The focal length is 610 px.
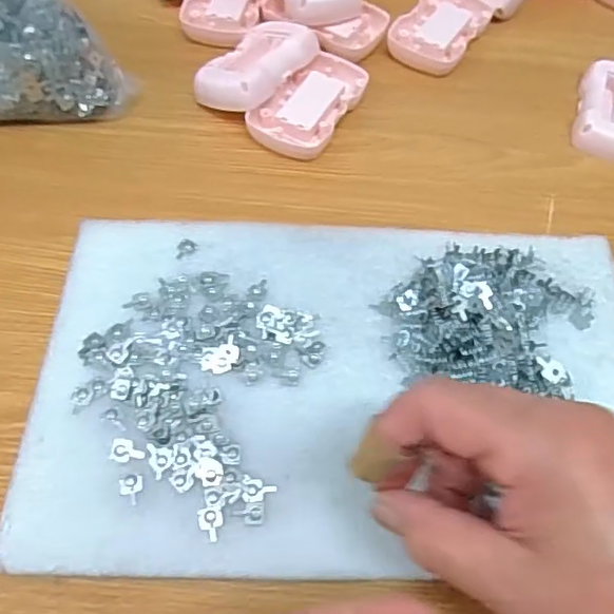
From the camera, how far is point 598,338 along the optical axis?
33.2 centimetres

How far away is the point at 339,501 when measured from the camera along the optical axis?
27.7 cm

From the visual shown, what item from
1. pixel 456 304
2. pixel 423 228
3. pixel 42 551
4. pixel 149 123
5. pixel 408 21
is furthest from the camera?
pixel 408 21

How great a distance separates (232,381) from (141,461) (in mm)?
56

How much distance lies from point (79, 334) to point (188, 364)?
0.191ft

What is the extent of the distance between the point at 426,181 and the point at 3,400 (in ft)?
0.892

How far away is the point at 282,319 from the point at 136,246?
0.093m

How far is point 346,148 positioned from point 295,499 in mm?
230

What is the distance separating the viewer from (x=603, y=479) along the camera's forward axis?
17.7 cm

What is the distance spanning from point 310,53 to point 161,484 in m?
0.300

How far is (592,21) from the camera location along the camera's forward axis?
1.633ft

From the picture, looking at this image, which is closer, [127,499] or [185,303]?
[127,499]

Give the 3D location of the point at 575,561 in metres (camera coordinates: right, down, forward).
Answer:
(0.076, 0.072, 0.173)

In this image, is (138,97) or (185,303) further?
(138,97)

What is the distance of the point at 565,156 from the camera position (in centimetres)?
41.1

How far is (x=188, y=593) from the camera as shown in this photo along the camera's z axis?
0.844 feet

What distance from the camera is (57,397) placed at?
0.956 ft

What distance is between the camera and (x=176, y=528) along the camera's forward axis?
26.6 cm

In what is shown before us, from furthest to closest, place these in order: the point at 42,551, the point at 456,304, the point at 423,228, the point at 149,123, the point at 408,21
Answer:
the point at 408,21
the point at 149,123
the point at 423,228
the point at 456,304
the point at 42,551

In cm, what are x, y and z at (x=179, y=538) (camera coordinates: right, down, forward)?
(-5.5, 10.0, 26.4)

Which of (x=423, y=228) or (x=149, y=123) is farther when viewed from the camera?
(x=149, y=123)

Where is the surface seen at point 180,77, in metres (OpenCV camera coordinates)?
(-0.089, -0.162, 0.432)

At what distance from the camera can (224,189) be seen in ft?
1.233
